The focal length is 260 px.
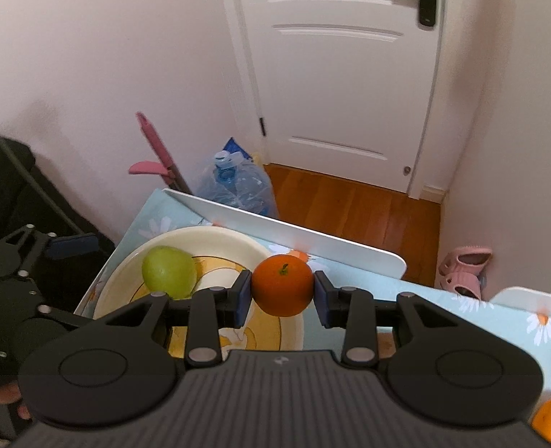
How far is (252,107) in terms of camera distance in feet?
4.008

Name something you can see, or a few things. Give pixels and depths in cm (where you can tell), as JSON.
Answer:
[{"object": "water bottle", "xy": [241, 186]}, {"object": "pink mop", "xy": [154, 143], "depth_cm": 39.9}, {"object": "plate", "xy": [234, 240], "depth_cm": 24.9}]

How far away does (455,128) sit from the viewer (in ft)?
2.777

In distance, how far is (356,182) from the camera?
133.3 centimetres

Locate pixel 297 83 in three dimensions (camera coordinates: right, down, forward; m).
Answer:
(0.093, -0.594, 1.028)

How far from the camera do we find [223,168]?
2.746 ft

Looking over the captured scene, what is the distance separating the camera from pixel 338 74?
0.913 meters

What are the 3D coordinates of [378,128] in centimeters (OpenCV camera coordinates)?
(43.7, -40.5, 103.1)

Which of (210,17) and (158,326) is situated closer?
(158,326)

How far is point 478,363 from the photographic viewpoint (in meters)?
0.044

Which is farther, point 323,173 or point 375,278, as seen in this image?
point 323,173

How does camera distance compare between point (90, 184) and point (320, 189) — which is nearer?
point (90, 184)

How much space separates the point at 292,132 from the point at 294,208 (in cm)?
37.4

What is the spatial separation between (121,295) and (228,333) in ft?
0.395

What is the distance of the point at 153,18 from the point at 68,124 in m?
0.417

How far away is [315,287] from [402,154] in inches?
45.34

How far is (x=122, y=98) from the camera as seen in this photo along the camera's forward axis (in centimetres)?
62.1

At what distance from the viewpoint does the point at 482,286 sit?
0.501m
